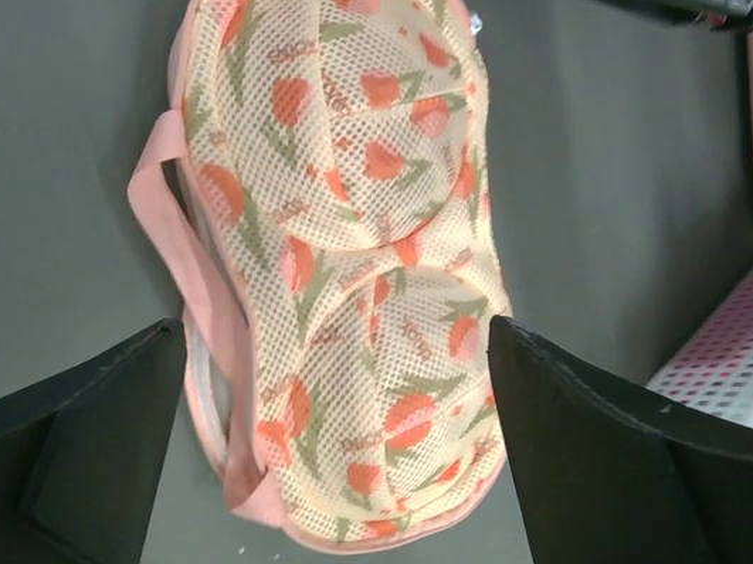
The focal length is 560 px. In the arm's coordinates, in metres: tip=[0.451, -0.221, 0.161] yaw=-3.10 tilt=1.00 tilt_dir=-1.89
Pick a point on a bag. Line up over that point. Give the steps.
Bag: at (333, 267)
Going straight down, the gripper lands at: (214, 310)
Error right in the image ≈ 0.056 m
Error up in the image ≈ 0.020 m
Image right, in the arm's axes = (cos(yaw), sin(yaw)) = (cos(-3.10), sin(-3.10)) = (-0.999, -0.042)
Image up, in the arm's axes = (-sin(yaw), cos(yaw)) = (0.042, -0.999)
Move = error right * image right + error up * image up = 0.056 * (-0.999, -0.042) + 0.020 * (0.042, -0.999) = (-0.055, -0.022) m
New position = tip + move = (0.451, -0.221) + (-0.055, -0.022) = (0.396, -0.243) m
Length of the move = sqrt((-0.055)^2 + (-0.022)^2) = 0.059 m
Already lined up (within 0.02 m)? 0.059 >= 0.02, so no
